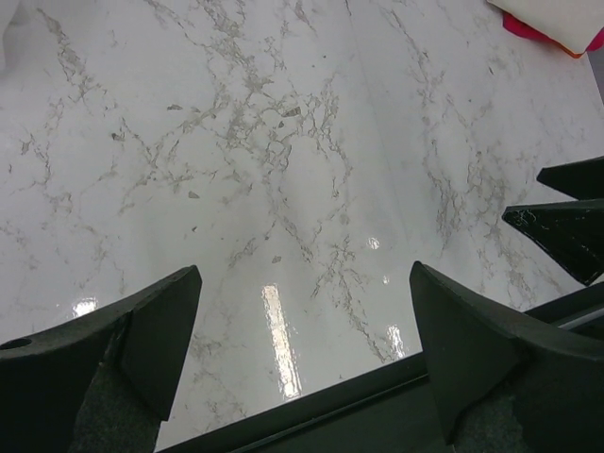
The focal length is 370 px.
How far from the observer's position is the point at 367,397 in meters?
0.39

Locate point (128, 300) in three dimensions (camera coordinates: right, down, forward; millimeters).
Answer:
(-51, 21, 105)

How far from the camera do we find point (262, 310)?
1.203 ft

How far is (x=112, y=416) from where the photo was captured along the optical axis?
0.275 ft

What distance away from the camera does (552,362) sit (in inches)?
2.47

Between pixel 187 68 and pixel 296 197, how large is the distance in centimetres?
17.5

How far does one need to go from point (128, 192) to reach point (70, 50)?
14.4cm

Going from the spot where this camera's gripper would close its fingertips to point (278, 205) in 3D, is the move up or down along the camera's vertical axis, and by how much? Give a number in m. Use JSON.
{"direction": "up", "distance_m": 0.043}

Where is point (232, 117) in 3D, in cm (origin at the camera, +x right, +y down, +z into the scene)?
(-7.9, -11.7, 39.0)

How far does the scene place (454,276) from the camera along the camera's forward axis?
0.47 m

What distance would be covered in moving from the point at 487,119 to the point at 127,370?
1.912 feet

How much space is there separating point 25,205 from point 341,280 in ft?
0.98

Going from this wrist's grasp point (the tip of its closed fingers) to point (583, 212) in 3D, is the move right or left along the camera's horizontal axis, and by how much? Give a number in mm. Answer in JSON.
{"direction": "right", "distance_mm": 203}

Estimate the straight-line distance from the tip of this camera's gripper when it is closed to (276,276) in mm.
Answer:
233

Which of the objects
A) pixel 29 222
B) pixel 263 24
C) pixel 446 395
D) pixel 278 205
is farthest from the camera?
pixel 263 24

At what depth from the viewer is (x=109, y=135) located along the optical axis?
13.40 inches

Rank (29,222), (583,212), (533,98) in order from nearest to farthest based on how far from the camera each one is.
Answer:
(583,212) < (29,222) < (533,98)

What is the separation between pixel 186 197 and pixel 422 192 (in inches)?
11.30

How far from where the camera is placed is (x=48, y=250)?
306 millimetres

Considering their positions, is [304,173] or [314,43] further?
[314,43]

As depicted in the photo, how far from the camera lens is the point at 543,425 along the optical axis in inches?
2.65

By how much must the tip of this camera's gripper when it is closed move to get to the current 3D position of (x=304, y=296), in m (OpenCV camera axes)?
(-0.001, 0.053, 0.237)

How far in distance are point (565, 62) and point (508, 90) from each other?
181 millimetres

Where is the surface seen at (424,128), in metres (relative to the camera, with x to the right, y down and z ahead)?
(0.156, -0.132, 0.491)

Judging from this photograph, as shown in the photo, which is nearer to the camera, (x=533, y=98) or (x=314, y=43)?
(x=314, y=43)

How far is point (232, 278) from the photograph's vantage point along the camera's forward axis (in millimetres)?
361

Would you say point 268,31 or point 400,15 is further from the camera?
point 400,15
